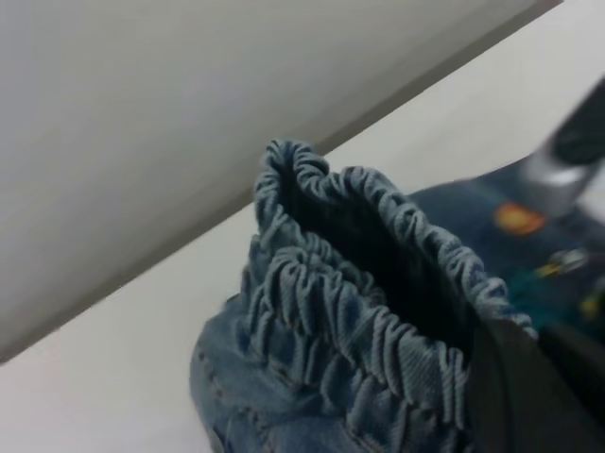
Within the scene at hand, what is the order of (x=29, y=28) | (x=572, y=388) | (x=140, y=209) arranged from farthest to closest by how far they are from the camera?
(x=140, y=209) → (x=29, y=28) → (x=572, y=388)

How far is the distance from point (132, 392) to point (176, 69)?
0.690ft

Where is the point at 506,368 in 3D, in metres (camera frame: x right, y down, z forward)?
(0.035, 0.024, 0.105)

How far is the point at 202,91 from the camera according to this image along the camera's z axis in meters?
0.413

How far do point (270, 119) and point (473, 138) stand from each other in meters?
0.163

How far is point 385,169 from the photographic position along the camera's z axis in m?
0.433

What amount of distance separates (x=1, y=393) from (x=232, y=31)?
0.911 feet

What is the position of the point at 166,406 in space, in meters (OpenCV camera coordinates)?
(-0.088, 0.107, 0.360)

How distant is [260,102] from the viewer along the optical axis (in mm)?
459

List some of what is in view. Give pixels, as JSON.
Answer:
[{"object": "ruffled waistband", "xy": [359, 312]}]

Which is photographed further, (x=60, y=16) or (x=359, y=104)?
(x=359, y=104)

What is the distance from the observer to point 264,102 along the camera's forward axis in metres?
0.463

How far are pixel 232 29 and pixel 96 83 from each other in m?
0.095

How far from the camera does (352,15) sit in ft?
1.488

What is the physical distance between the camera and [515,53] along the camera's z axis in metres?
0.476

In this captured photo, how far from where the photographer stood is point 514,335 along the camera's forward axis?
0.392 feet

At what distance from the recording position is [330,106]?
52.0cm
